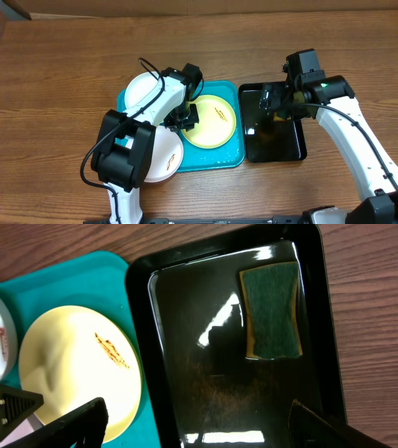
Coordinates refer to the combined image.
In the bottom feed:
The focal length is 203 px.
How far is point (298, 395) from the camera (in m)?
0.220
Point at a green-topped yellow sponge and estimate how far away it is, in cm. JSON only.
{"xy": [270, 311], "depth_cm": 19.7}
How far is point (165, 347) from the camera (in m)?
0.248
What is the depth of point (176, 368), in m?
0.248
